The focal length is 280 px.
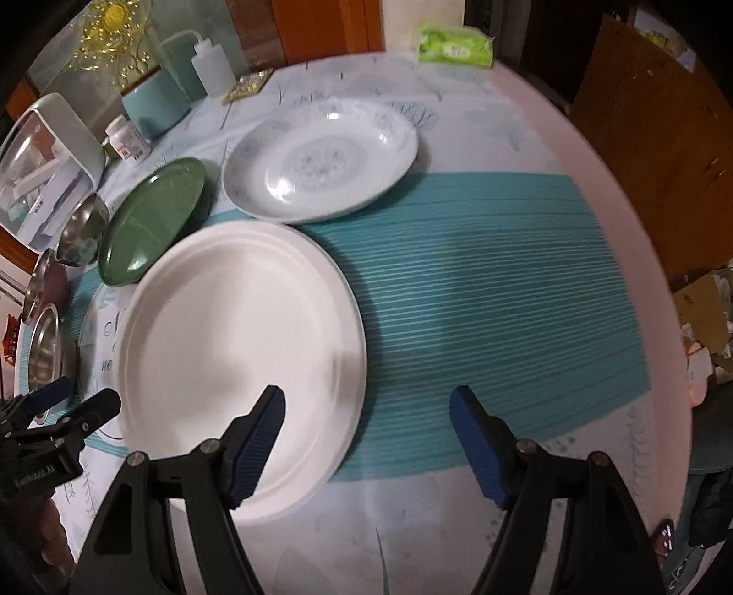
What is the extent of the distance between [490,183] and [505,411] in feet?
0.63

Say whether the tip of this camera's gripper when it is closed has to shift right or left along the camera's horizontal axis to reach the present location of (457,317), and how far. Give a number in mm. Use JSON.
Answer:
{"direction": "right", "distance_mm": 58}

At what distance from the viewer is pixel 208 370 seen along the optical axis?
181 millimetres

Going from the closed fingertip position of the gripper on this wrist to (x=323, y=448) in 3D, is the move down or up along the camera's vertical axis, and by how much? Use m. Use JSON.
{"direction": "down", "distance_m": 0.038}

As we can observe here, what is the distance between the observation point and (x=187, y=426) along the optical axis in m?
0.17

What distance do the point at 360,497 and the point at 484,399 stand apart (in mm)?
99

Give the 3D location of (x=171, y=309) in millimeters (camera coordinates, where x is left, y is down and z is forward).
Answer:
(171, -5, 201)

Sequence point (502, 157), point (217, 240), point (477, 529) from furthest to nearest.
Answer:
point (502, 157), point (217, 240), point (477, 529)

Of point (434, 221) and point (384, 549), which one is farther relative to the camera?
point (434, 221)

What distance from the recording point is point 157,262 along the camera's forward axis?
19.7 centimetres

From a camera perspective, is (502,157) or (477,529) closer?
(477,529)

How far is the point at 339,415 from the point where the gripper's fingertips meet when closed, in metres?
0.03

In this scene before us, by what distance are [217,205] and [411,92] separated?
0.906 ft

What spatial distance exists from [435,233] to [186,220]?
0.22m

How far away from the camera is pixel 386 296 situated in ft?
0.62

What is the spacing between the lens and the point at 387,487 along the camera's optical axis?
0.15 metres

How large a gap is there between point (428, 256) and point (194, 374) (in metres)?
0.20

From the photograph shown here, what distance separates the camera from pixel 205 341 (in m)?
0.19

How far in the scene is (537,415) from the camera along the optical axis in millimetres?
153

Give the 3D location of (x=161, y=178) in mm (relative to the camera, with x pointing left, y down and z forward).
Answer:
(258, -171, 249)

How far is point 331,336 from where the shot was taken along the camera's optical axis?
6.55 inches

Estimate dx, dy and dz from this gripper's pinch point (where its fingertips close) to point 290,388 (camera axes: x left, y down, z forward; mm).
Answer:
(50, 10, 42)

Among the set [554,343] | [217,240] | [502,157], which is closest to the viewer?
[554,343]

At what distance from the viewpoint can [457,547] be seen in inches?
5.09

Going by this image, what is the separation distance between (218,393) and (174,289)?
0.10 metres

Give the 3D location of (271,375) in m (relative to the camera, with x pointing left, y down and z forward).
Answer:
(0.064, 0.039, 0.175)

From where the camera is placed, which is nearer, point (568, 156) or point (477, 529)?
point (477, 529)
